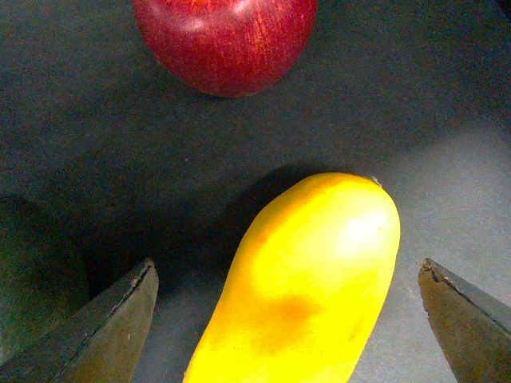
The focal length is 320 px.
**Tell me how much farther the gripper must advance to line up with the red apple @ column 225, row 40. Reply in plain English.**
Along where the gripper points, the separation between its tips and the red apple @ column 225, row 40 is 6.1 centimeters.

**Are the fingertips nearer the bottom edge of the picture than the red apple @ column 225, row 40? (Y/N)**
Y.

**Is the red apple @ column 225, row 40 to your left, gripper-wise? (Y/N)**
Y

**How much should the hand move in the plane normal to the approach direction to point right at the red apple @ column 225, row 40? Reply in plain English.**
In the gripper frame, pointing the fingers straight at the red apple @ column 225, row 40 calls for a shift of 2.0 centimeters left and 6.0 centimeters up.

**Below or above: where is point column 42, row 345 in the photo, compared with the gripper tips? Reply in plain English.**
In the photo, point column 42, row 345 is below the gripper tips.

